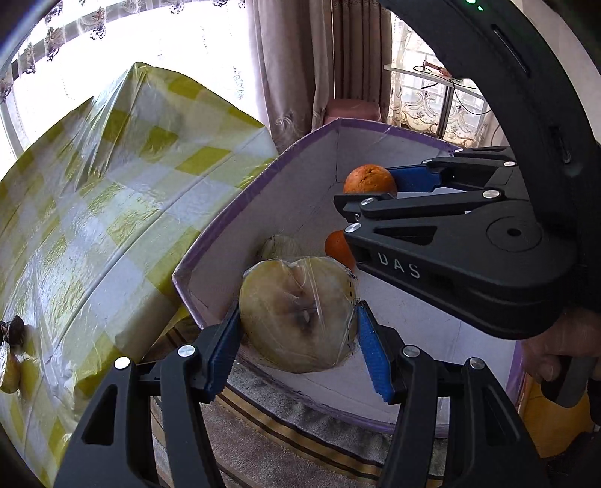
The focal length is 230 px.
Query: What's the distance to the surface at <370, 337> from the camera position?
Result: ~94 mm.
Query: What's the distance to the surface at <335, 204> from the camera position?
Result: ~158 mm.
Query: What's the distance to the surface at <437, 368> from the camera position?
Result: ~66 mm.
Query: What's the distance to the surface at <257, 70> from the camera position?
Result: ~789 mm.
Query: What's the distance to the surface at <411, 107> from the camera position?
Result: ~1347 mm.
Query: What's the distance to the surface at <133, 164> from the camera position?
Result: ~274 mm.
